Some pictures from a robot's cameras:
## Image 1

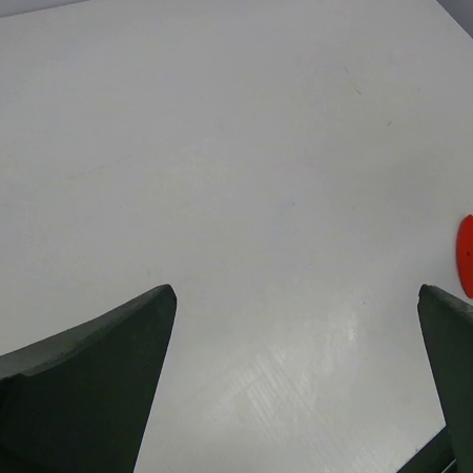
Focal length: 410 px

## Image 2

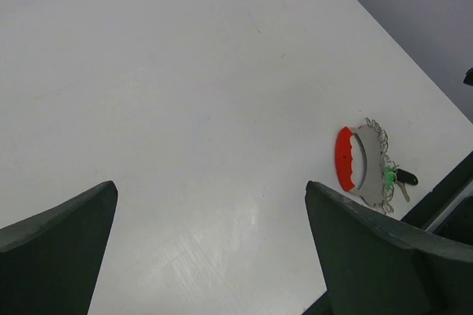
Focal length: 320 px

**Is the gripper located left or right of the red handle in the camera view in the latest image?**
left

